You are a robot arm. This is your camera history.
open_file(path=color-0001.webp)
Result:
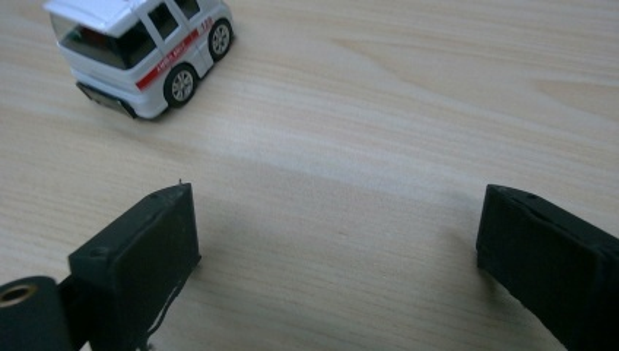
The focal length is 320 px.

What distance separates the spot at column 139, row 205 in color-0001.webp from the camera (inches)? 2.8 in
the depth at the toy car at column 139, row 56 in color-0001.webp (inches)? 4.1 in
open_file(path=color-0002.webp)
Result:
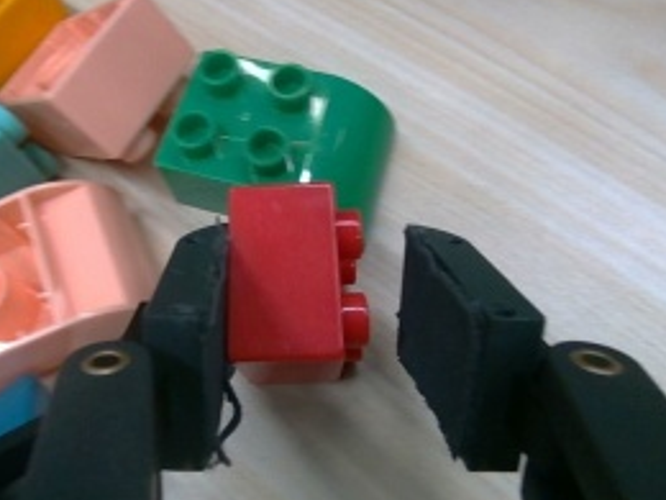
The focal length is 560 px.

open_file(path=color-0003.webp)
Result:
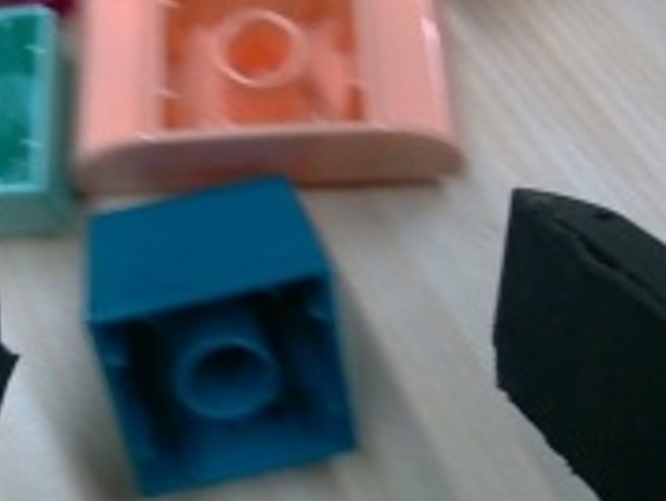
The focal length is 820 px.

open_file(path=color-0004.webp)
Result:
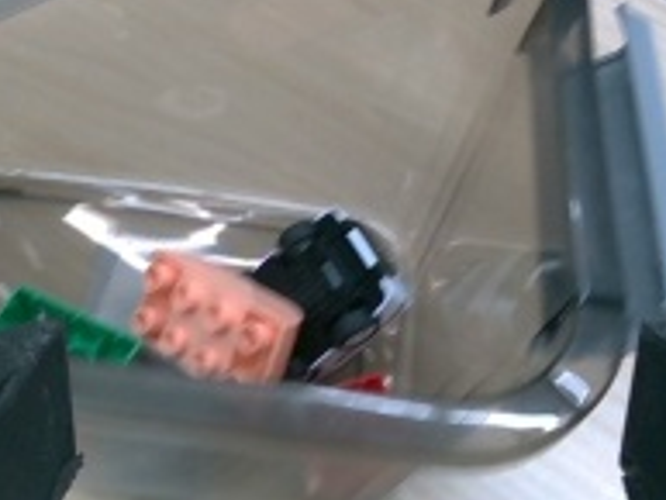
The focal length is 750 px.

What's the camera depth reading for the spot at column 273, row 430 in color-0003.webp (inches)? 4.8 in
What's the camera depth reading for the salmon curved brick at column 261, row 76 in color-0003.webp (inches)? 5.0 in
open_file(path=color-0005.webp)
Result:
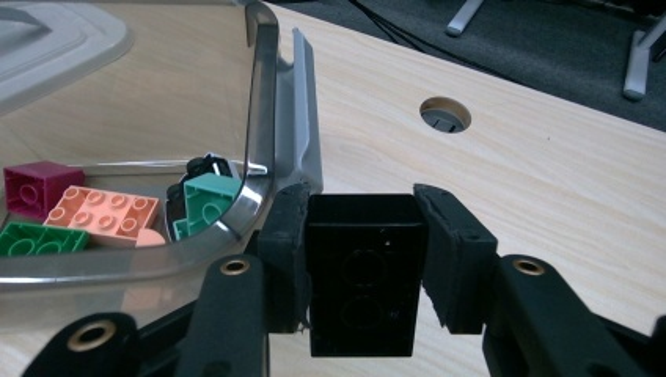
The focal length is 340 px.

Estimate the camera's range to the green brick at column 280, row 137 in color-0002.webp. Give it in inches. 4.6 in
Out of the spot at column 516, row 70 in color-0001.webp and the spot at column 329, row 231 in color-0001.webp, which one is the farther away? The spot at column 516, row 70 in color-0001.webp
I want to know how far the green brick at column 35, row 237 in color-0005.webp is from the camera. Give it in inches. 8.4 in
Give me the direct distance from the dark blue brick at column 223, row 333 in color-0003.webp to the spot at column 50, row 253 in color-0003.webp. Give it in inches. 1.7 in
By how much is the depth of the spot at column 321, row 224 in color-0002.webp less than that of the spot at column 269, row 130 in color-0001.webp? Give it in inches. 1.3 in
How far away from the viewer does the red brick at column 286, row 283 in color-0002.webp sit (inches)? 3.4 in
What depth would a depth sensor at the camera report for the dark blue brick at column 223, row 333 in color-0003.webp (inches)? 4.3 in
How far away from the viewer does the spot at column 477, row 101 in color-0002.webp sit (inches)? 5.7 in
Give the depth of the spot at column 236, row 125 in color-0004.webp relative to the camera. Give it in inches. 13.3 in
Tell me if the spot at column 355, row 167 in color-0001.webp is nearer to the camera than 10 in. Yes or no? Yes
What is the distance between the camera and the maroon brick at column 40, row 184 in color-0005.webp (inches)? 9.0 in
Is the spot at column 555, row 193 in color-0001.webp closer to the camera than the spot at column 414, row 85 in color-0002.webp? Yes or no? Yes
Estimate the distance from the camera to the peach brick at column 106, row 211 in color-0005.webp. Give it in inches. 8.9 in
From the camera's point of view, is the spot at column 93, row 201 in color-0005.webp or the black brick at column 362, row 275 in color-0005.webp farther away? The spot at column 93, row 201 in color-0005.webp
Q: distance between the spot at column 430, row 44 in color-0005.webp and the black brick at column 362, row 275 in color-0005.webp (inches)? 64.2 in
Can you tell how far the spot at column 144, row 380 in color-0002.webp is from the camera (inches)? 2.4 in
